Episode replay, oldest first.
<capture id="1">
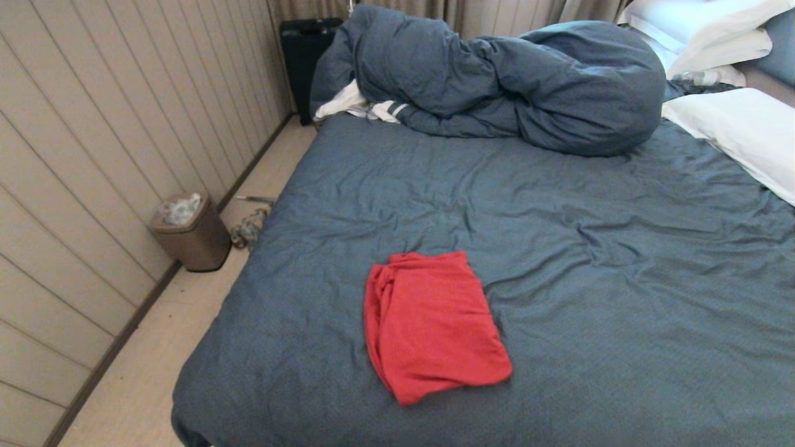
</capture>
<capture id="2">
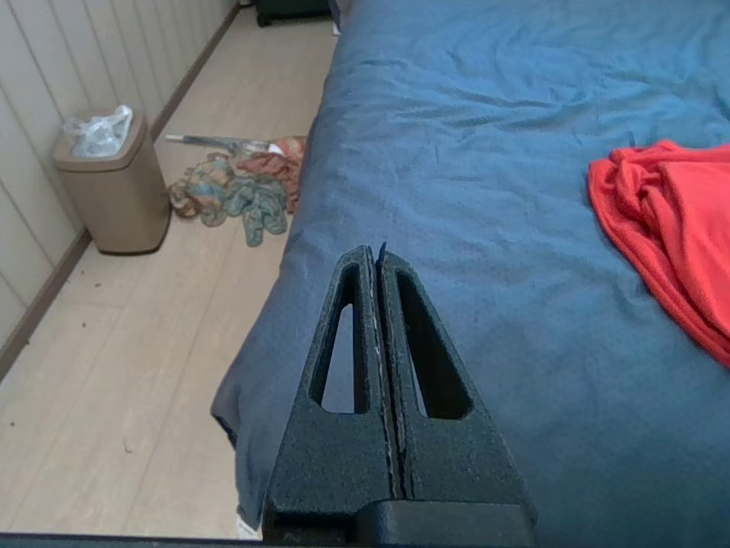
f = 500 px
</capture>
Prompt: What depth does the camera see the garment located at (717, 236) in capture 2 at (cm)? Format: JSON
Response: {"estimate_cm": 44.9}

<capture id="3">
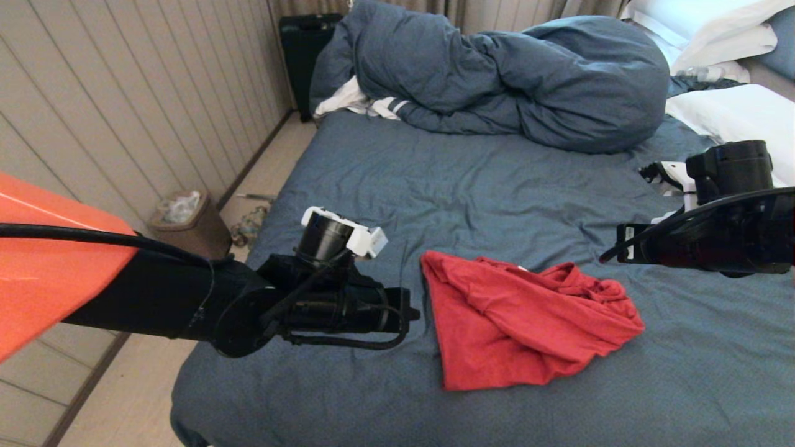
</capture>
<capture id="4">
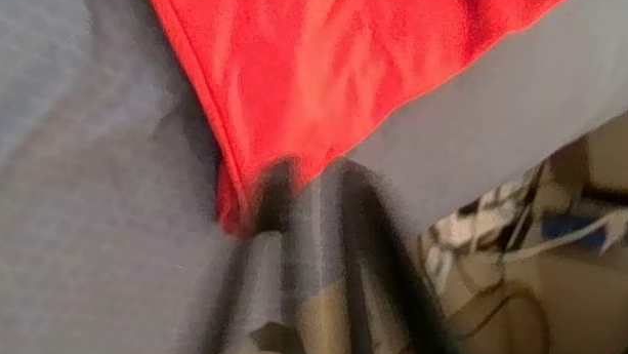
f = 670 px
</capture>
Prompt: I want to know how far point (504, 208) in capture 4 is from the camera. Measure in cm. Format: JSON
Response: {"estimate_cm": 130.4}

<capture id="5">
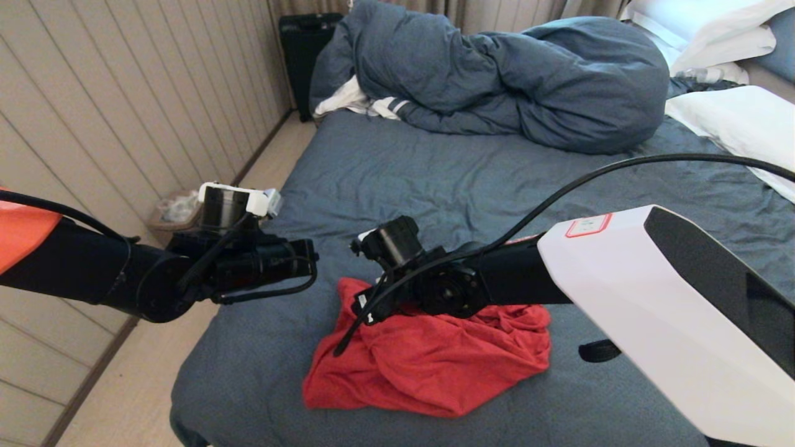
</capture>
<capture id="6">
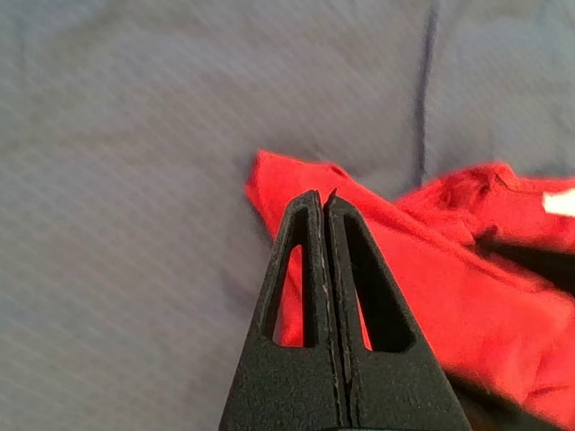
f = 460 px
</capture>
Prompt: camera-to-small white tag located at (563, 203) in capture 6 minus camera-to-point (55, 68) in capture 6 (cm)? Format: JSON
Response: {"estimate_cm": 12.3}

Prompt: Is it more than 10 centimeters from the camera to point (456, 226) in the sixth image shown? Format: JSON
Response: {"estimate": true}

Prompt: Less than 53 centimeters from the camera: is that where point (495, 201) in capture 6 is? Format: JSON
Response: {"estimate": true}

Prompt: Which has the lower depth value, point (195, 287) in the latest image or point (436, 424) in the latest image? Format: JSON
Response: {"estimate": "point (436, 424) in the latest image"}

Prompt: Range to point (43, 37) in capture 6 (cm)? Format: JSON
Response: {"estimate_cm": 21.1}

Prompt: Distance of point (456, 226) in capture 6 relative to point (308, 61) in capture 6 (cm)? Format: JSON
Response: {"estimate_cm": 13.2}

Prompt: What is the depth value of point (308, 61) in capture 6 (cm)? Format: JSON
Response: {"estimate_cm": 27.6}

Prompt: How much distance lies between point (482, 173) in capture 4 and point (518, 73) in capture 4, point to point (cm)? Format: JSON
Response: {"estimate_cm": 6.3}

